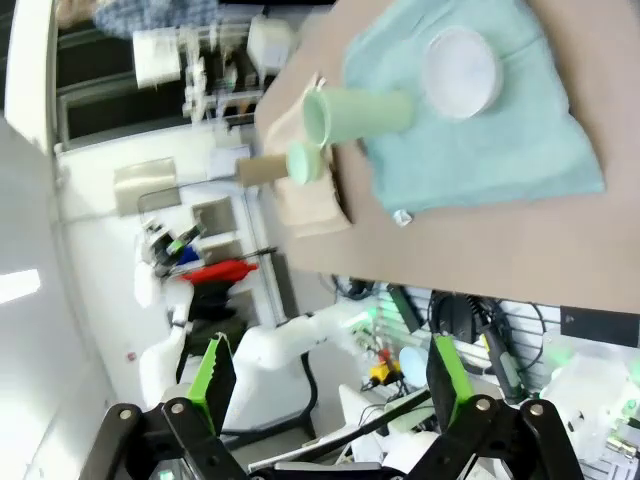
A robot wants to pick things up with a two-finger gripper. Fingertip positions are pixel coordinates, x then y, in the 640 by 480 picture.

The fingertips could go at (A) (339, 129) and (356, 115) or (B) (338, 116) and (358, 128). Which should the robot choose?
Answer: B

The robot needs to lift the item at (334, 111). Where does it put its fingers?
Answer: [[337, 84], [337, 145]]

